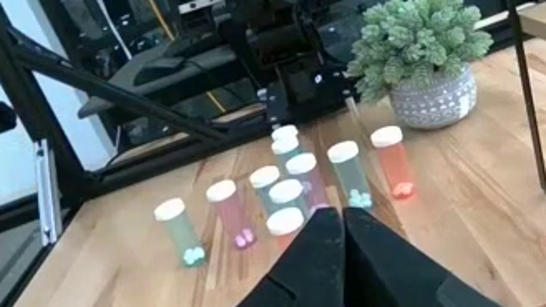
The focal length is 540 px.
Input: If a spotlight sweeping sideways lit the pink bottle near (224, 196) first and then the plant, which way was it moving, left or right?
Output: right
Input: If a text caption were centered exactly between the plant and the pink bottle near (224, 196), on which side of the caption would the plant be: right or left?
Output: right
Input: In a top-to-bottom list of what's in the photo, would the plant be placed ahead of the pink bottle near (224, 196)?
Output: yes
